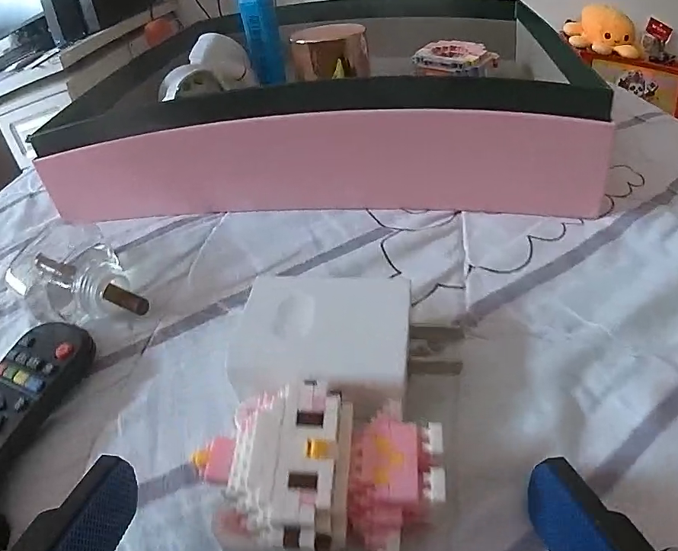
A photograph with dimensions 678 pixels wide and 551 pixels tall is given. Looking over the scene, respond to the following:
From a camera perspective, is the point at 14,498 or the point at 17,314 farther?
the point at 17,314

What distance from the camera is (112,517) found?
0.09m

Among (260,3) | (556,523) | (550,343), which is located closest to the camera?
(556,523)

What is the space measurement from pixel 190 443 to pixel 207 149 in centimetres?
12.6

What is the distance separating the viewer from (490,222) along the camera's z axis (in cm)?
18.5

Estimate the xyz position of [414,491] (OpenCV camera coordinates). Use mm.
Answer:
(16, 45, 91)

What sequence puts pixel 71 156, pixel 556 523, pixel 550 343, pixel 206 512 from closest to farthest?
pixel 556 523
pixel 206 512
pixel 550 343
pixel 71 156

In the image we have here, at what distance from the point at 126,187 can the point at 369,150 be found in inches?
4.79

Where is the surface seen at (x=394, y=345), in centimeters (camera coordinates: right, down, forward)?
(1.5, 1.8, 12.0)

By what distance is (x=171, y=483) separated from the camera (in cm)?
11.4

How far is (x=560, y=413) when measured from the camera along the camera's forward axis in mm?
115

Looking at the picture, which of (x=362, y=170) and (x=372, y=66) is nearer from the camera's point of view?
(x=362, y=170)

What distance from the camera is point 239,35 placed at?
36.8 centimetres

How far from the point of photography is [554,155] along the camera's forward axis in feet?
0.55

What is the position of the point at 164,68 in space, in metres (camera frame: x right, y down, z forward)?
(-0.132, -0.163, 0.322)

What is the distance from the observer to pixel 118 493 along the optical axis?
91mm

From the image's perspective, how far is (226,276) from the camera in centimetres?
17.9

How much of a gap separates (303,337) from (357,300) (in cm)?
1.9

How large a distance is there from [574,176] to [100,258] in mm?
209

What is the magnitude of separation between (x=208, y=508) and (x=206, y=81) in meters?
0.20

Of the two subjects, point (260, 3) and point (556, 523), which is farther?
point (260, 3)

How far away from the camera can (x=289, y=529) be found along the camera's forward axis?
86 mm

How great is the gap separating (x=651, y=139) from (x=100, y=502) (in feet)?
1.02
